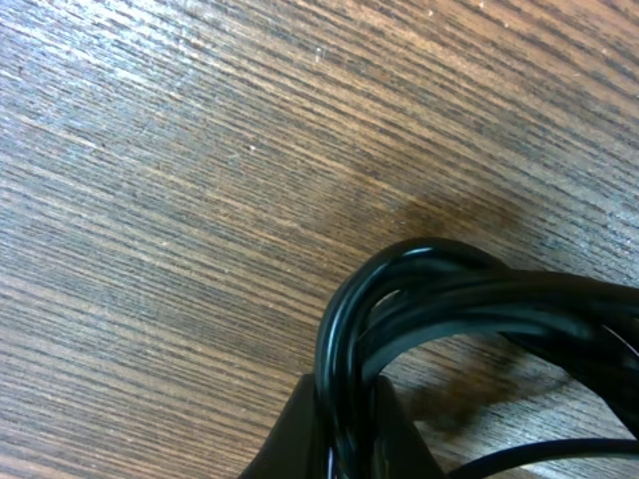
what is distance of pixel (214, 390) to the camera around 100 mm
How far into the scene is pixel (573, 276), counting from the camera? around 78 mm
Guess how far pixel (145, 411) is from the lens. around 102 mm
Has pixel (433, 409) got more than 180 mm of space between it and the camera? nope
